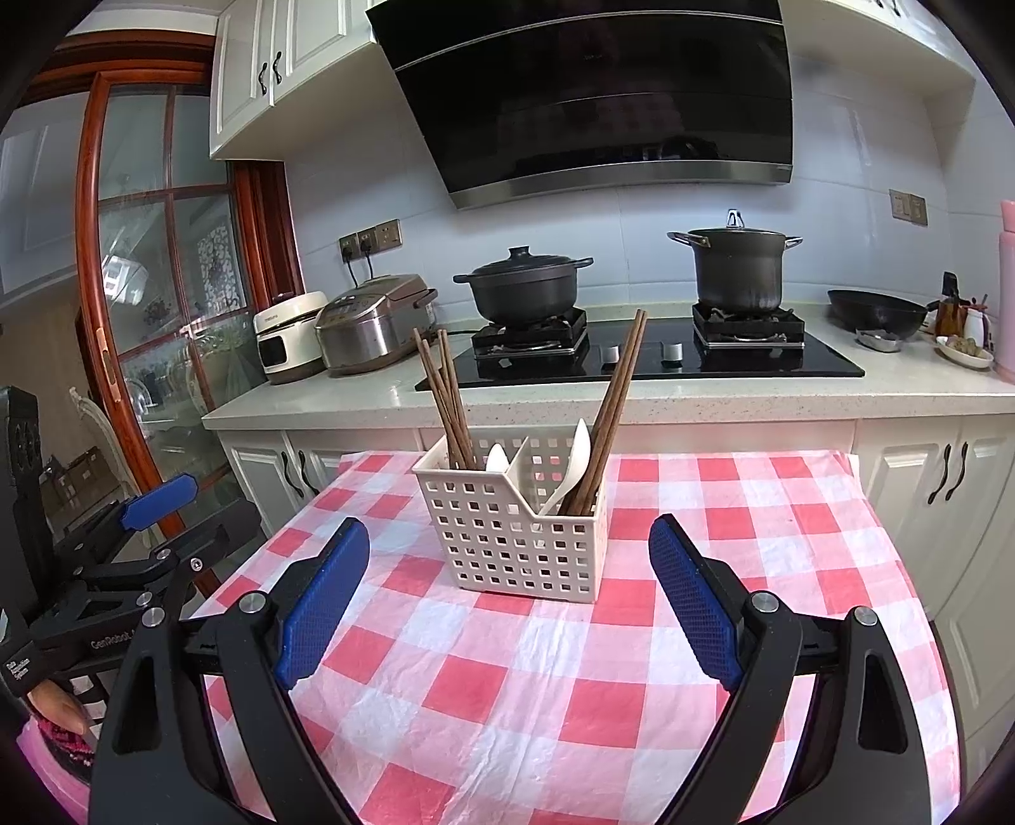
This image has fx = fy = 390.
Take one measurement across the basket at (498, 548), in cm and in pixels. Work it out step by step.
Physical size ≈ 15.8 cm
Edges: (510, 427), (510, 593)
Size in the image = 593 - 427 = 166 px
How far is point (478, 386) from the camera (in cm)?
66.0
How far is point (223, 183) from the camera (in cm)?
97.9
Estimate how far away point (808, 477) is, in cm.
40.7
